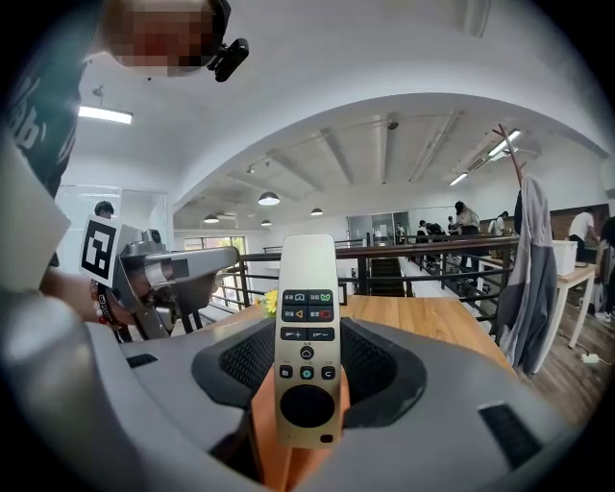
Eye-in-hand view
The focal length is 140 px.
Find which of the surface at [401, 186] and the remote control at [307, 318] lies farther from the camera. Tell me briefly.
The surface at [401, 186] is more distant.

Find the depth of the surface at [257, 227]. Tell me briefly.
The camera is 21.9 ft from the surface at [257, 227].

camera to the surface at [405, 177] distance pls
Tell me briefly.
It's roughly 15.5 ft from the lens.

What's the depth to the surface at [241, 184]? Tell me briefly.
The depth is 14.7 ft.

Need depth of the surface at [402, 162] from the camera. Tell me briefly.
Depth: 12.6 ft.

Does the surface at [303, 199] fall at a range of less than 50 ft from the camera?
Yes

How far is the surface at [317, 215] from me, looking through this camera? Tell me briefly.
About 21.6 ft.

